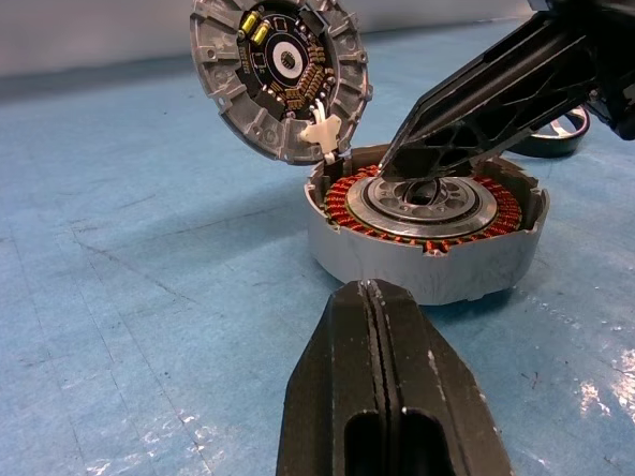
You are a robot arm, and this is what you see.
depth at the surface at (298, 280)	0.175 metres
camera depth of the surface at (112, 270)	0.183 metres
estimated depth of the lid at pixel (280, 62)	0.178 metres
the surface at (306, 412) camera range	0.063 metres
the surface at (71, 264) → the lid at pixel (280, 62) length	0.126 metres
